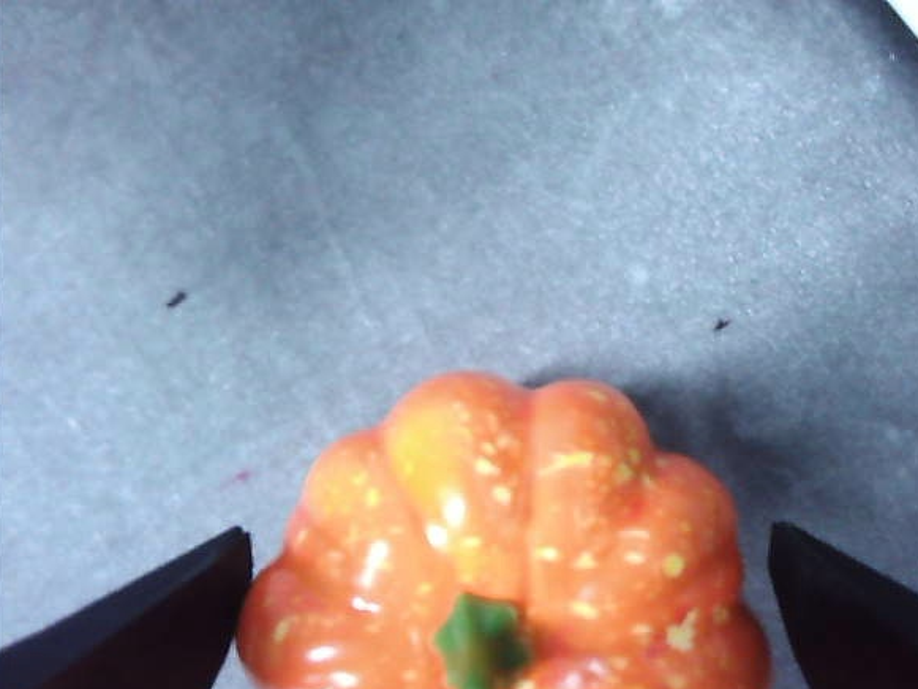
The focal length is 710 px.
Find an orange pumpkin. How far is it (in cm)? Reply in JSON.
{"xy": [514, 506], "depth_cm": 9.8}
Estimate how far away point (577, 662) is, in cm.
9.5
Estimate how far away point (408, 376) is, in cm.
15.6
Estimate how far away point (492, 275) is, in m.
0.16
